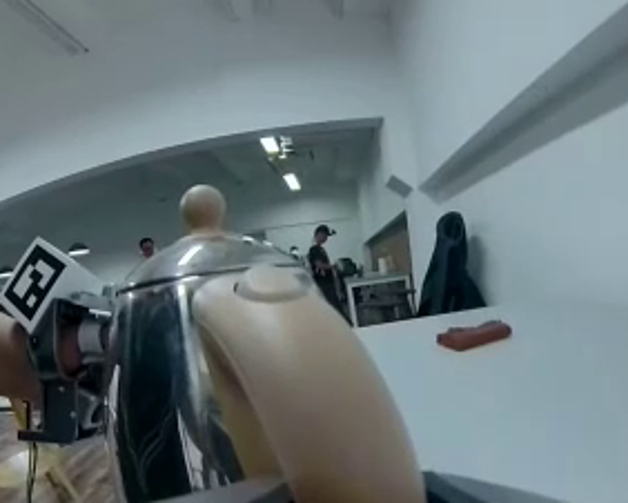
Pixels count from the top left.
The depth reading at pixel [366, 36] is 2.97 m.
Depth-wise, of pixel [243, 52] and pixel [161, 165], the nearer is pixel [243, 52].
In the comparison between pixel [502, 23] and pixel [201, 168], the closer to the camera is pixel [502, 23].
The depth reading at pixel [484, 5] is 1.23 m.
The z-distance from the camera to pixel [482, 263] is 2.00 m.
